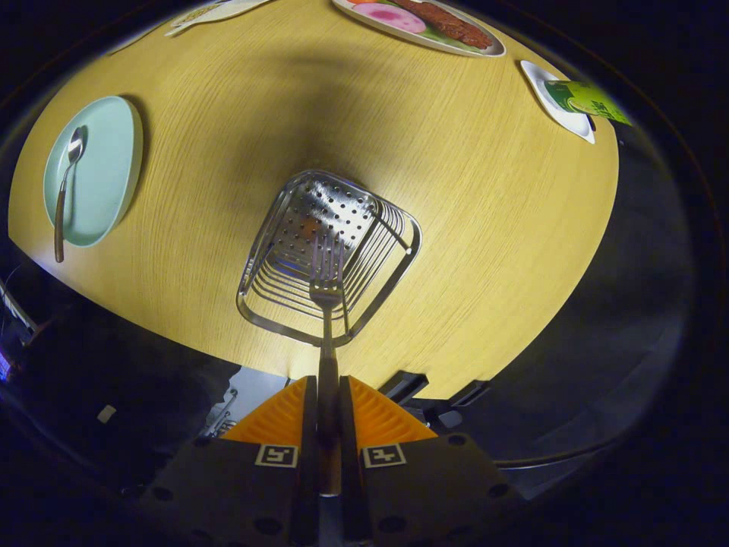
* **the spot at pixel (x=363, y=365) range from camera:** 29.5 centimetres.
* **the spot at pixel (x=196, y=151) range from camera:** 15.3 centimetres.
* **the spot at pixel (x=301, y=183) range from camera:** 18.6 centimetres.
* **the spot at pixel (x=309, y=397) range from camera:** 10.6 centimetres.
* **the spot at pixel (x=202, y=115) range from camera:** 13.7 centimetres.
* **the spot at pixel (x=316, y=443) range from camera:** 6.9 centimetres.
